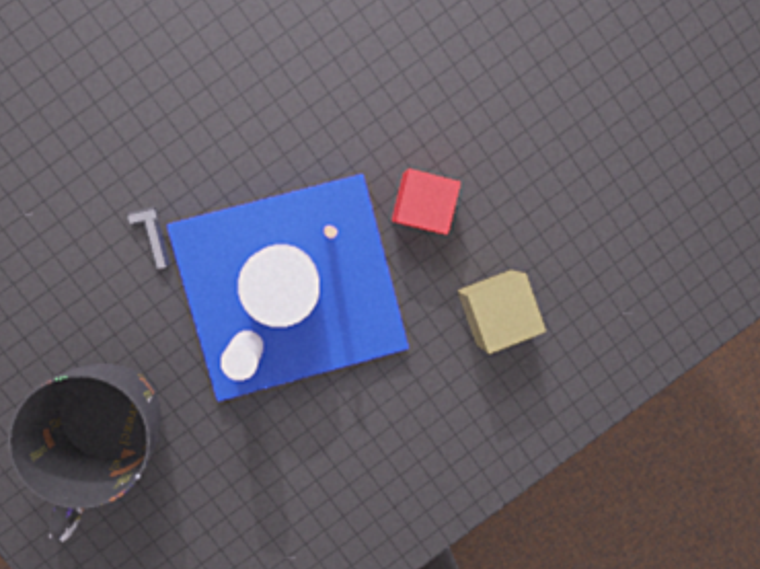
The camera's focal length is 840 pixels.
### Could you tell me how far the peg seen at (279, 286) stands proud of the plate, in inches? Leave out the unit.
1.7

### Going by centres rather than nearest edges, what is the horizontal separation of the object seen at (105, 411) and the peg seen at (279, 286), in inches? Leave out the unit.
5.3

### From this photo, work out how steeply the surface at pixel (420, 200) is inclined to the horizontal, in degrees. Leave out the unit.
0

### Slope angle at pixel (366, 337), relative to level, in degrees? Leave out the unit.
0

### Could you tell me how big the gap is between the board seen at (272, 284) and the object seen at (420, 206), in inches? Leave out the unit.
0.4

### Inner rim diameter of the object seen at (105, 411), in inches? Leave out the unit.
2.8

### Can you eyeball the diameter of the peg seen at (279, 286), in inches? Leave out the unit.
1.8

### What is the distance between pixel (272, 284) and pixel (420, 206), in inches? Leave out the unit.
4.0

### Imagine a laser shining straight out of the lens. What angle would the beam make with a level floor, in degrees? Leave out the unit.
84

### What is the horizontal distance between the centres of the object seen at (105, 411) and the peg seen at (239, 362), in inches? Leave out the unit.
3.7

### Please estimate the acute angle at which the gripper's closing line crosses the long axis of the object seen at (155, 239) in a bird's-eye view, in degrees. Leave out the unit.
76

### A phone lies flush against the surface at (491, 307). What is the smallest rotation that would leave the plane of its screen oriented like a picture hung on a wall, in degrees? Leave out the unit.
90

